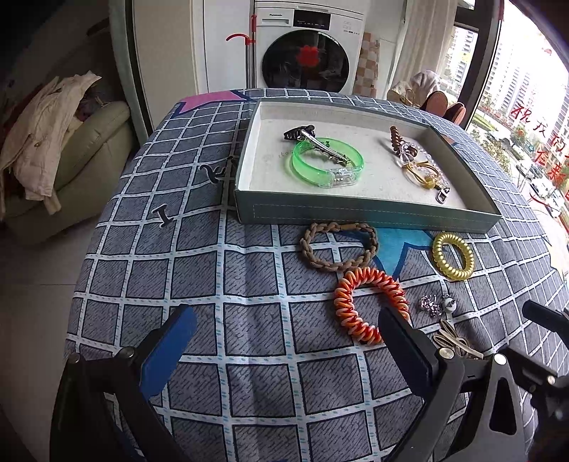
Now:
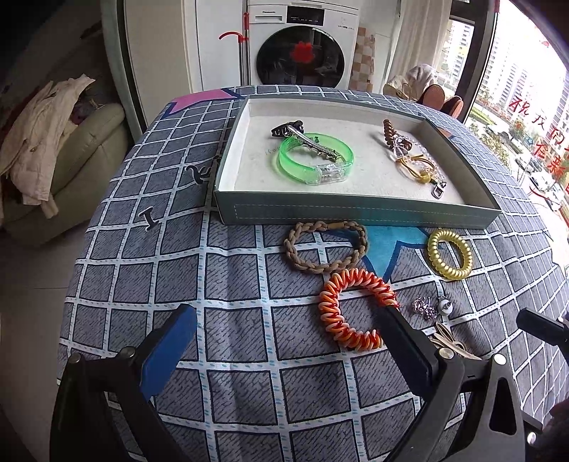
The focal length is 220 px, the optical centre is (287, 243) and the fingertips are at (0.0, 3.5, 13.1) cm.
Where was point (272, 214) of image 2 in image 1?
[289, 214]
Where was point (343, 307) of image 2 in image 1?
[356, 303]
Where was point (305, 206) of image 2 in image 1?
[319, 207]
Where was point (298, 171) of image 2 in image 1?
[312, 174]
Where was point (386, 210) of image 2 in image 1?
[394, 213]
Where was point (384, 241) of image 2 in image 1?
[392, 242]
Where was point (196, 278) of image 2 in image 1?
[215, 274]
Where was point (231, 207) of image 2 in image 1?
[250, 206]
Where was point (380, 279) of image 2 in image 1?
[390, 277]
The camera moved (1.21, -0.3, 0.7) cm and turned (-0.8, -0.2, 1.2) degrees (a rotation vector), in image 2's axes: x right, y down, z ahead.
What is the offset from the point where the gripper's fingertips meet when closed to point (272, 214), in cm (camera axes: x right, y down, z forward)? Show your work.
Match in image 1: (289, 214)
Lens distortion: small
Without the rotation = (289, 214) rotated by (0.8, 0.2, -1.2) degrees = (289, 211)
Disparity in x = 289 - 272 = 17 px
Pixels from centre = 289 - 287 = 2 px
Depth = (focal length × move right - pixels from centre × move ahead) / disparity = (220 × 1.21 - 2 × 0.7) / 17 = (266.2 - 1.4) / 17 = 264.8 / 17 = 15.6 cm
Right of the camera = (x - centre x) × depth / focal length = (272 - 287) × 15.6 / 220 = -1.1 cm
Down from the camera = (y - centre y) × depth / focal length = (214 - 243) × 15.6 / 220 = -2.1 cm
From the fingertips = (right, down, depth) - fingertips = (-1.1, -2.1, 15.6) - (0.0, 3.5, 13.1) = (-1.1, -5.6, 2.5) cm
Is that point where the fingertips would close? no
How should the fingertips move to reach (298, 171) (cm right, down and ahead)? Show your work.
Match in image 1: (312, 174)
Lens distortion: small
Without the rotation = (312, 174) rotated by (0.8, 0.2, -1.2) degrees = (311, 170)
Disparity in x = 311 - 298 = 13 px
Pixels from centre = 311 - 287 = 24 px
Depth = (focal length × move right - pixels from centre × move ahead) / disparity = (220 × 1.21 - 24 × 0.7) / 13 = (266.2 - 16.8) / 13 = 249.4 / 13 = 19.2 cm
Right of the camera ≈ 1.1 cm
Down from the camera ≈ -6.5 cm
From the fingertips = (right, down, depth) - fingertips = (1.1, -6.5, 19.2) - (0.0, 3.5, 13.1) = (1.1, -10.0, 6.1) cm
Is that point where the fingertips would close? no
